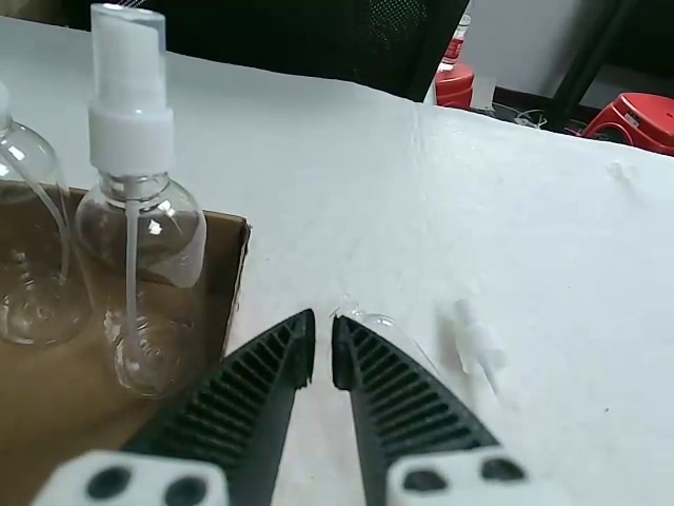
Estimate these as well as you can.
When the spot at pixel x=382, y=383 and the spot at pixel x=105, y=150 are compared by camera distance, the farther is the spot at pixel x=105, y=150.
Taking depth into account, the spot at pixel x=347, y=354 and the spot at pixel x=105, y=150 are 4in apart.
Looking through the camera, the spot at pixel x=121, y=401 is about 8in away.
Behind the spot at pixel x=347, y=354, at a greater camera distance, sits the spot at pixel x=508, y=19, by 74in.
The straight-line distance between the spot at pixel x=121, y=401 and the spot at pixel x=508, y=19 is 87in.
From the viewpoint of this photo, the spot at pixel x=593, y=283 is 13in away.
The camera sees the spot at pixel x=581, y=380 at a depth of 11in.
